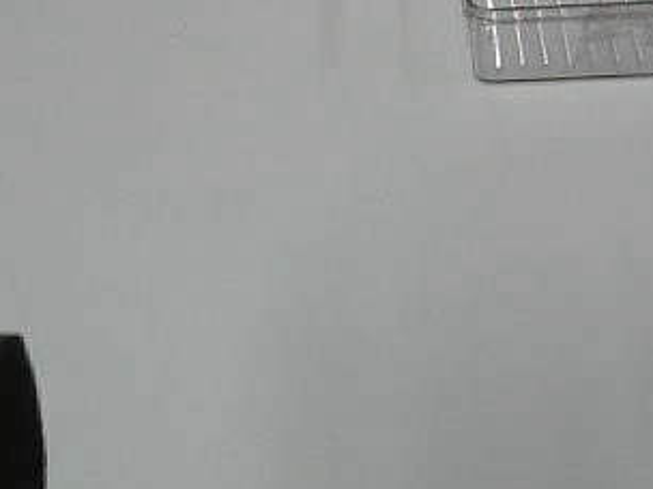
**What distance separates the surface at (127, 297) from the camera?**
421 mm

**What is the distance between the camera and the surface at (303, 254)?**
425 mm

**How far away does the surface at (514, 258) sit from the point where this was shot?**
417 mm

